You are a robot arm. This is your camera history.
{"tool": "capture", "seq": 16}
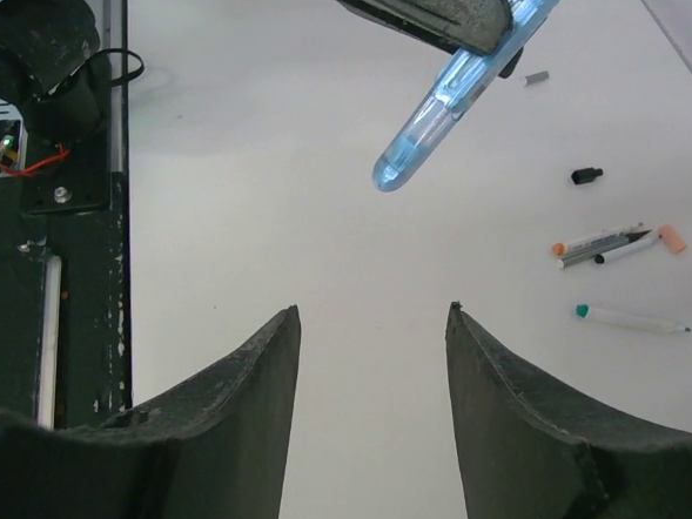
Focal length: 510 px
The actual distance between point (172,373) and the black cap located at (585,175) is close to 17.8 inches.
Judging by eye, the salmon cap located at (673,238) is 19.8 inches from the camera.
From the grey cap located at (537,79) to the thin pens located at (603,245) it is 9.4 inches.
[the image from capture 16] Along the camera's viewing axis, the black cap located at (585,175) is 20.9 inches out.
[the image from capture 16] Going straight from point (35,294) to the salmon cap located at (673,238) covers 23.5 inches.
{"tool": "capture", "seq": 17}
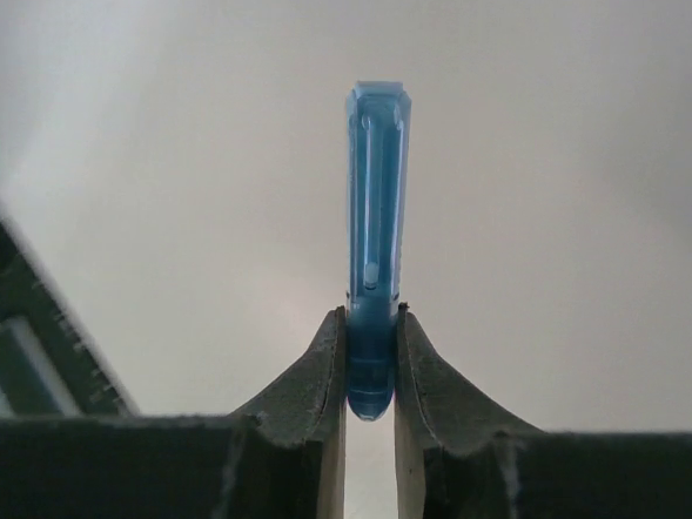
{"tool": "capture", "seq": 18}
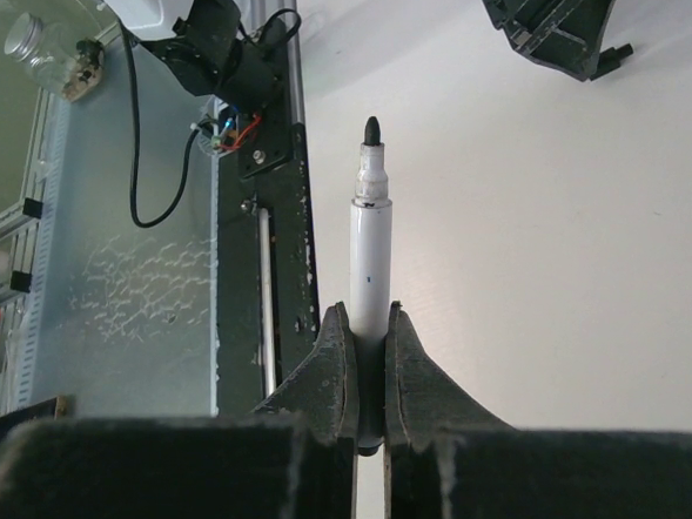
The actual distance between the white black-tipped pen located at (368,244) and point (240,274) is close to 16.9 inches.
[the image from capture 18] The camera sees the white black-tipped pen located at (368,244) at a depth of 4.2 inches.
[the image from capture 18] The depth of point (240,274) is 20.5 inches.
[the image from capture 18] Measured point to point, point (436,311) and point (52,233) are 25.2 inches apart.
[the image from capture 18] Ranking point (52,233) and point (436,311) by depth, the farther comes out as point (52,233).
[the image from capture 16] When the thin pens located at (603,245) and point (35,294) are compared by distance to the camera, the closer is point (35,294).
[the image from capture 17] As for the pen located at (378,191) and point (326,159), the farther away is point (326,159).
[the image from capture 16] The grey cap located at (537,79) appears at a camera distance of 23.9 inches.
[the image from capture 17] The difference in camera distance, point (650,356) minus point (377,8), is -3.2 inches.
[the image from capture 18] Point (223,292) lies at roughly 20.7 inches from the camera.
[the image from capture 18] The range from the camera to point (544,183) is 14.6 inches.
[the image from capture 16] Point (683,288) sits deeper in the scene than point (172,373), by 3.0 inches.
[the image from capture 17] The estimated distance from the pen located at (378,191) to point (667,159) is 7.5 inches.
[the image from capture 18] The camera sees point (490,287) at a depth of 14.6 inches.
